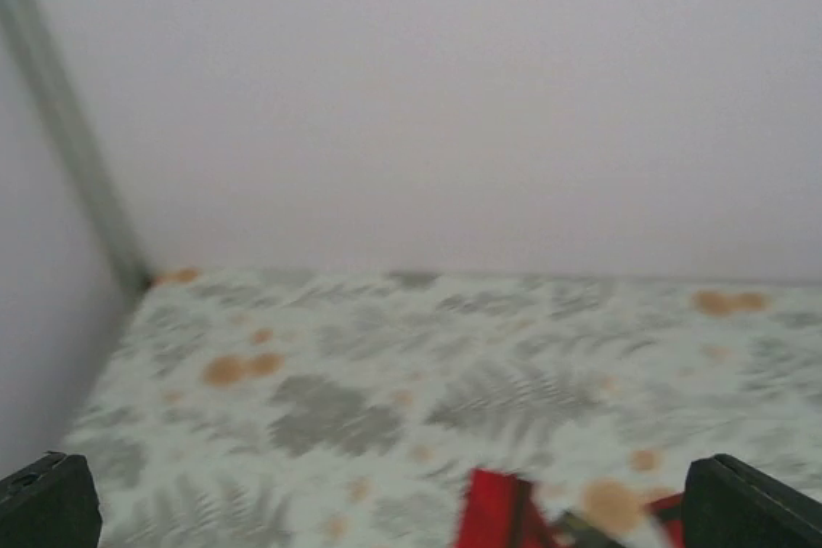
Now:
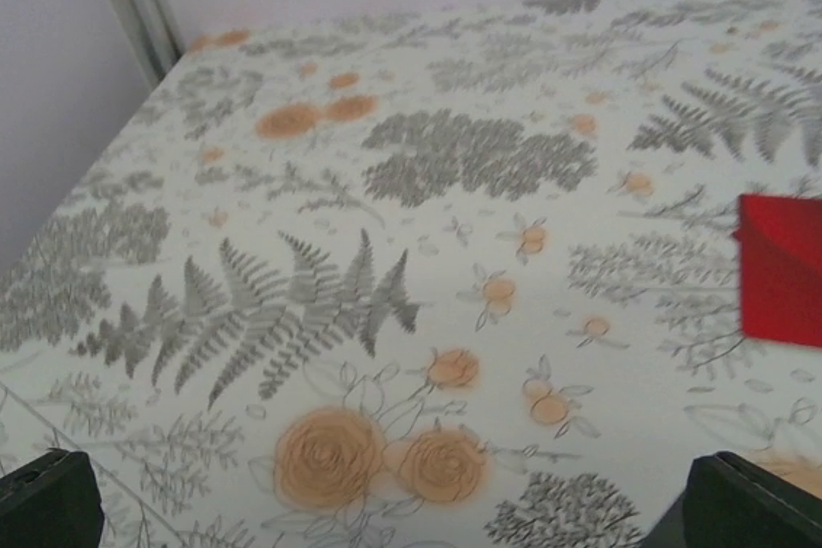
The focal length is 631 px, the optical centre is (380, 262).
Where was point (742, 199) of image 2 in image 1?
[472, 471]
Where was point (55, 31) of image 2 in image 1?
[65, 297]
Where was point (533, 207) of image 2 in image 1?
[362, 465]
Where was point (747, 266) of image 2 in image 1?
[463, 518]
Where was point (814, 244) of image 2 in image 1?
[497, 507]
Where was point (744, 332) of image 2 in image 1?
out of view
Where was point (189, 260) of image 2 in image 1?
[159, 489]
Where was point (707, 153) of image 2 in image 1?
[463, 432]
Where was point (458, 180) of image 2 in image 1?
[323, 439]
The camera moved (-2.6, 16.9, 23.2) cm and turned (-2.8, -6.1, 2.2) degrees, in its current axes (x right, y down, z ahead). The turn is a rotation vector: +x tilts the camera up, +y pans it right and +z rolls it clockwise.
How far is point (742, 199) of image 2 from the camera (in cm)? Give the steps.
Match in image 1: (472, 471)
Lens distortion: small
With the camera's turn undone = (472, 471) rotated by (2.8, 6.1, -2.2) degrees = (548, 436)
Disparity in y = 436 − 199 = 237 px
Pixels from centre = 436 − 262 = 174 px
Depth = (focal length × move down − pixels from centre × move ahead) / disparity = (631 × 16.9 − 174 × 23.2) / 237 = (10663.9 − 4036.8) / 237 = 6627.1 / 237 = 28.0 cm
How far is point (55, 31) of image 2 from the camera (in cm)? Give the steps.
Match in image 1: (65, 297)
Lens distortion: small
With the camera's turn undone = (65, 297) rotated by (2.8, 6.1, -2.2) degrees = (146, 275)
Disparity in y = 275 − 31 = 244 px
Pixels from centre = 275 − 262 = 13 px
Depth = (focal length × move down − pixels from centre × move ahead) / disparity = (631 × 16.9 − 13 × 23.2) / 244 = (10663.9 − 301.6) / 244 = 10362.3 / 244 = 42.5 cm
